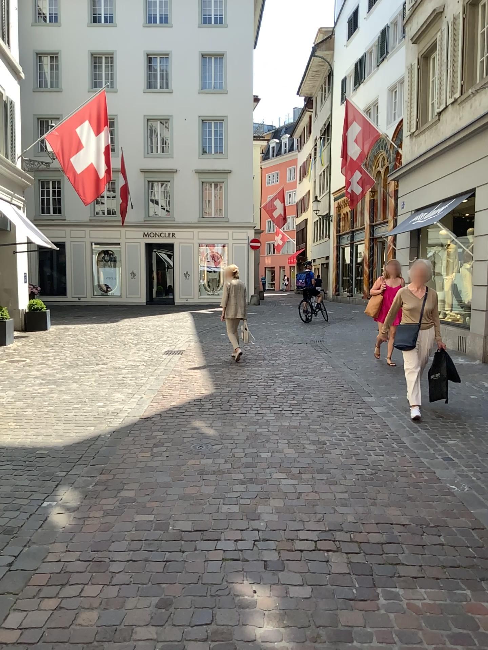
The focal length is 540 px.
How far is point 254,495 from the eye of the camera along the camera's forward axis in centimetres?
364

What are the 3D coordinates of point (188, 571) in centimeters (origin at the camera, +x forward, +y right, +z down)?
(274, -29, 126)

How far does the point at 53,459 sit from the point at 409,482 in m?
2.77

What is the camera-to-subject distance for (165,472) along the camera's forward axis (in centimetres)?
405

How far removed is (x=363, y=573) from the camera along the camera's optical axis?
8.96ft

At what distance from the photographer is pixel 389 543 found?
305cm

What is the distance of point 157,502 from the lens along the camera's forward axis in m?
3.54

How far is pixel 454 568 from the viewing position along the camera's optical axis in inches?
111

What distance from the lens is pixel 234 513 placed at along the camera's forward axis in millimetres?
3377

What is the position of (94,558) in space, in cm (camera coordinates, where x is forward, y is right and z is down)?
(288, -80, 125)

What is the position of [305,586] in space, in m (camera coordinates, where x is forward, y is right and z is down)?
(2.61, 0.29, 1.27)

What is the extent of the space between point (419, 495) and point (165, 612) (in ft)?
6.68

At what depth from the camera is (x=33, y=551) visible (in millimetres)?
2982

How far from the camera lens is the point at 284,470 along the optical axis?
409cm
